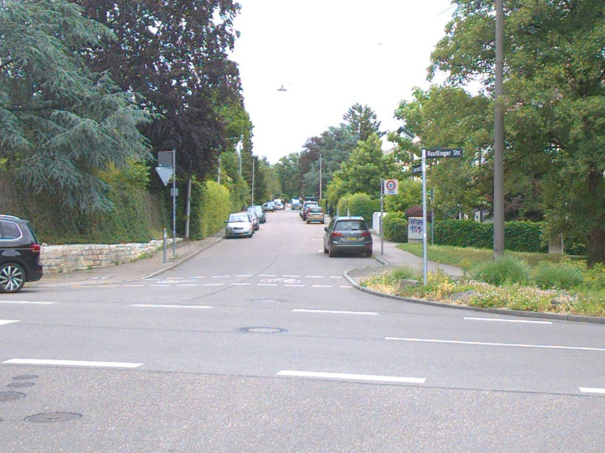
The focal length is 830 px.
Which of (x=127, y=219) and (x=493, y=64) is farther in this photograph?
(x=127, y=219)

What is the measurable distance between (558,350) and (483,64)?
21.0m

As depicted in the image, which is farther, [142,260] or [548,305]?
[142,260]

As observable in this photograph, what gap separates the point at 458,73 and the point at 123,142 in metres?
12.6

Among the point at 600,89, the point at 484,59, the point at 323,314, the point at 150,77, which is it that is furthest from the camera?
the point at 150,77

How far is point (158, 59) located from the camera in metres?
42.9

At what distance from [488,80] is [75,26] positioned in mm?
15114

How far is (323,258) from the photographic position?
32957 millimetres

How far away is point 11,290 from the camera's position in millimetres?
19026

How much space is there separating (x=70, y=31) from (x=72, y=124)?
10.8 ft

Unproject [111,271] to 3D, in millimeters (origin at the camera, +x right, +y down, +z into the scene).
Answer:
(-6315, 1418, 28255)

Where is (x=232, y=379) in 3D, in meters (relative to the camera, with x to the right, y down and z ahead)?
(-0.66, 1.37, 7.94)

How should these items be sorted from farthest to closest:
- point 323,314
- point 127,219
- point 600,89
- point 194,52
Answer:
1. point 194,52
2. point 127,219
3. point 600,89
4. point 323,314

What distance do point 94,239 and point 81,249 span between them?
167cm

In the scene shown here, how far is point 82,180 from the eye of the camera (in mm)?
27998

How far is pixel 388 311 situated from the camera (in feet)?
48.2

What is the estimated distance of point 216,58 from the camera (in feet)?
143

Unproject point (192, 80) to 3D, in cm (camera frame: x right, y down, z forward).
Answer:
(-609, -775, 4701)

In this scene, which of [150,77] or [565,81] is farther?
[150,77]

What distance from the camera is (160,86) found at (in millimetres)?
41890

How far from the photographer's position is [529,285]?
1658 centimetres

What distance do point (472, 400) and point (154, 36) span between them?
4381 centimetres

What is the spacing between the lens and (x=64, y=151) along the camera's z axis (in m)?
27.7
